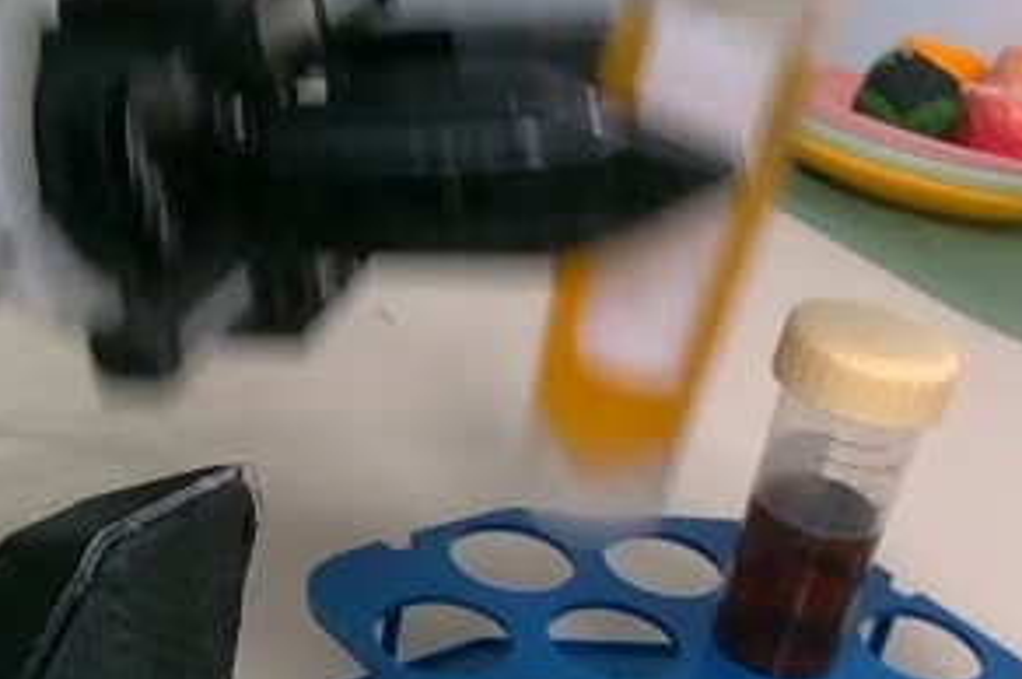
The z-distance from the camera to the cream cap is 24.8 cm.
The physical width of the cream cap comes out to 3.2 cm.
